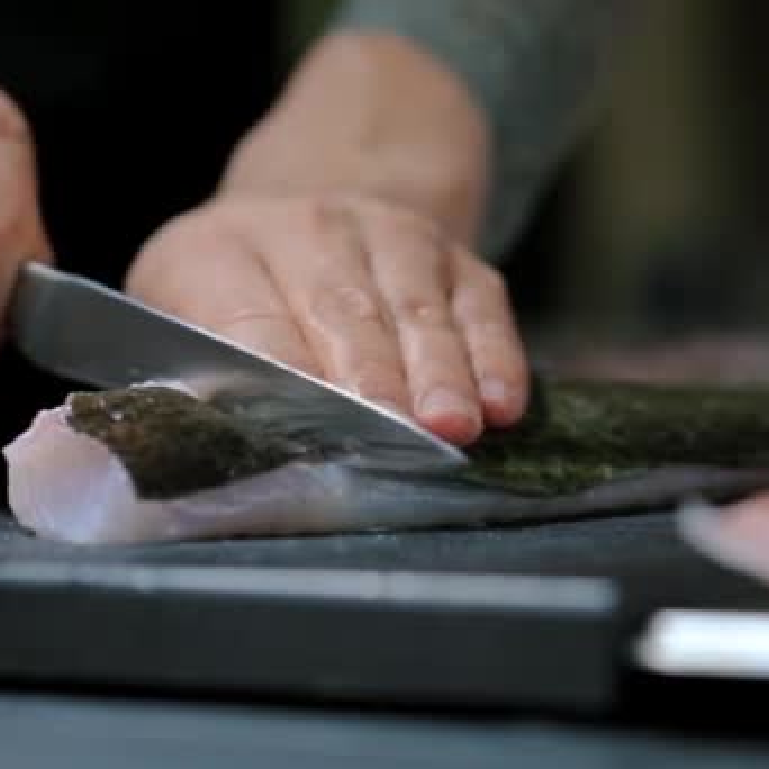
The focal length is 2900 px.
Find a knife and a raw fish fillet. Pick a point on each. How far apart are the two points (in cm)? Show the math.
Knife: pixel (205, 372), depth ~ 79.5 cm
Raw fish fillet: pixel (288, 493), depth ~ 75.0 cm
Gap in the image plane ~ 4.0 cm
Depth gap = 79.5 - 75.0 = 4.5 cm
Distance = sqrt(gap in the image plane**2 + depth gap**2) = sqrt(4.0**2 + 4.5**2) = 6.0 cm
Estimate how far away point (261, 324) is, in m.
0.826
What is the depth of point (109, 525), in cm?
71.9
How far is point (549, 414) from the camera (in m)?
0.825
